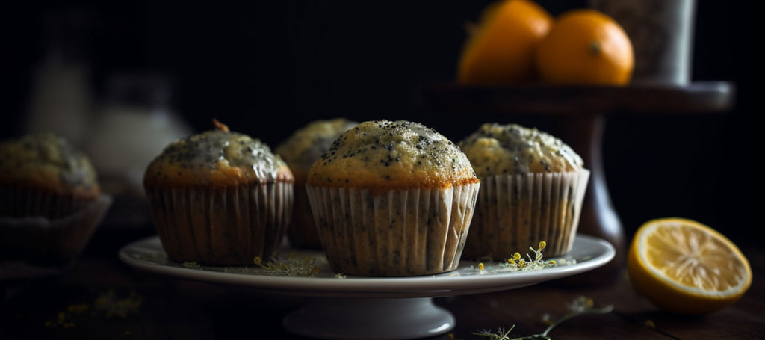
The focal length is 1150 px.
### Give me the direct distance from the dried flower sprig at (522, 261) to the paper muffin liner at (393, 229).
[A] 3.4 centimetres [B] 2.1 centimetres [C] 5.7 centimetres [D] 9.5 centimetres
C

### If you measured straight from the muffin at (391, 201) to the spot at pixel (659, 54) with a ruler, what would you get?
[A] 56.1 centimetres [B] 12.0 centimetres [C] 25.9 centimetres [D] 5.5 centimetres
C

### Estimate depth: the muffin at (391, 201).
[A] 139.4 centimetres [B] 81.5 centimetres [C] 27.9 centimetres [D] 47.7 centimetres
D

### Compute the depth of the dried flower sprig at (522, 261) in camera coordinates.
[A] 109.2 centimetres [B] 163.7 centimetres [C] 48.6 centimetres [D] 72.9 centimetres
C

### Let me know the depth of the paper muffin liner at (393, 229).
[A] 19.1 centimetres [B] 48.0 centimetres [C] 30.3 centimetres [D] 12.1 centimetres
B

### How far off is the spot at pixel (636, 10) from whoever took this picture?
[A] 67.0 centimetres [B] 32.6 centimetres [C] 15.9 centimetres
A

### Is the spot at pixel (48, 197) or the spot at pixel (659, 54) the nearer one?
[A] the spot at pixel (48, 197) [B] the spot at pixel (659, 54)
A

### Work out how far the spot at pixel (636, 10) is from the spot at pixel (491, 229).
[A] 12.4 centimetres [B] 20.5 centimetres
B

